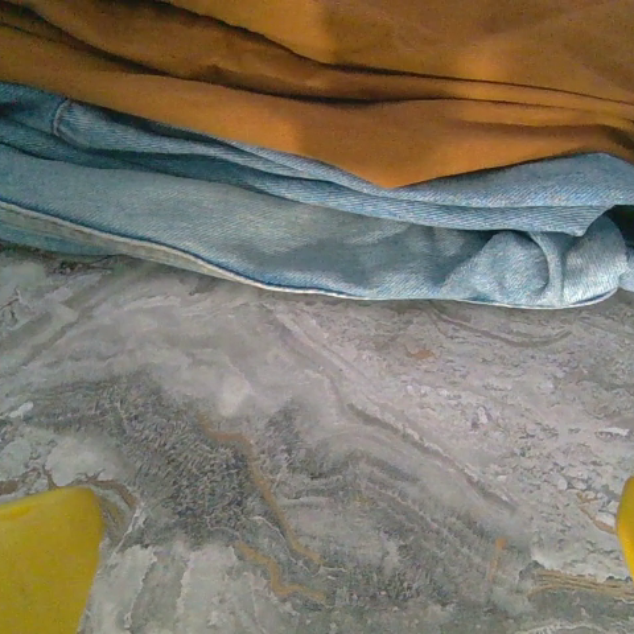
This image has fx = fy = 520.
image from the wrist: is it up or down to get on the rust-orange cloth @ (394, 91)
Answer: Up
Alignment to the pale blue garment @ (24, 165), two components please: lateral and vertical.
Answer: Left: 127 mm, up: 39 mm
Along the gripper's axis, how far is the pale blue garment @ (24, 165) ahead of the jaws?
Answer: 134 mm
Operator question: is the rust-orange cloth @ (394, 91) to the gripper's left in this view? Answer yes or no.
Answer: No
How far forward is the rust-orange cloth @ (394, 91), measured from the fingertips along where the gripper points?
Answer: 132 mm
